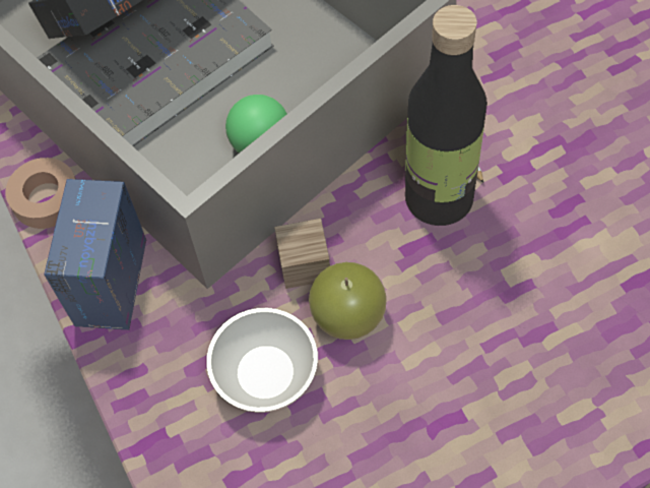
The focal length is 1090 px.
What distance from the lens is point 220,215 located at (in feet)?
2.812

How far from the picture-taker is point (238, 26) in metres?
1.024

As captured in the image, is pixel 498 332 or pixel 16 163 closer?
pixel 498 332

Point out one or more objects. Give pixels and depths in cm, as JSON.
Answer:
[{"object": "box", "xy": [96, 254], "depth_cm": 83.4}, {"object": "bowl", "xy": [262, 360], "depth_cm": 88.6}, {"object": "block", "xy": [302, 252], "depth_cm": 89.2}, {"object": "ball", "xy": [252, 119], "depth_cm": 93.6}]

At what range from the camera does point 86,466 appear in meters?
1.577

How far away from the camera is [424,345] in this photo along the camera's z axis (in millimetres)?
891

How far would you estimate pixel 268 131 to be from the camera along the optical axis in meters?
0.853

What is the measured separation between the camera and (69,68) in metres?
1.010

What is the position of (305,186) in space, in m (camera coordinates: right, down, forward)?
(-0.017, -0.049, 0.935)

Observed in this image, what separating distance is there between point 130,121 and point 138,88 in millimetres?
36

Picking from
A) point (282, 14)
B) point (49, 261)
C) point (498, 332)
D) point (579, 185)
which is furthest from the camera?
point (282, 14)

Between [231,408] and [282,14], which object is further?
[282,14]

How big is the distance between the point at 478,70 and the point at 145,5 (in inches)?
12.66

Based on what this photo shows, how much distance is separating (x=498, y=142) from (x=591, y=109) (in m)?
0.093

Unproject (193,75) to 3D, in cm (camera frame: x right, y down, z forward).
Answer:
(-12.0, -15.4, 99.9)

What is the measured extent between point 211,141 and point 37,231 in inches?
6.86

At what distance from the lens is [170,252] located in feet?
3.084

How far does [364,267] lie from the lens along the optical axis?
34.35 inches
